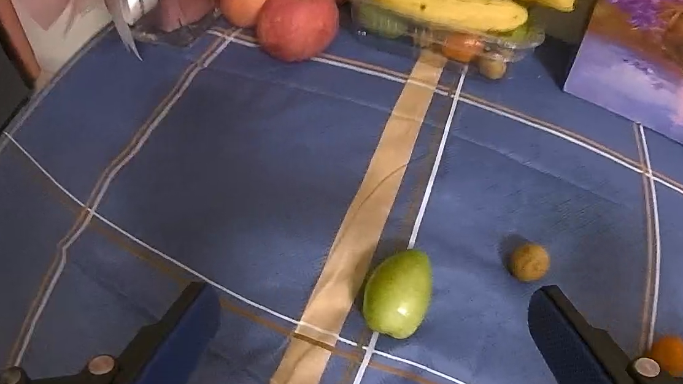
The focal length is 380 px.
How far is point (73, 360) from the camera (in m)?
0.173
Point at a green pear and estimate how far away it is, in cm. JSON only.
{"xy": [400, 284], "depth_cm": 19.4}
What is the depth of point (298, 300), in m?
0.216
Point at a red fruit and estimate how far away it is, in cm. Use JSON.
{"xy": [297, 18], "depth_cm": 30.0}
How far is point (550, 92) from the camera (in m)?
0.334
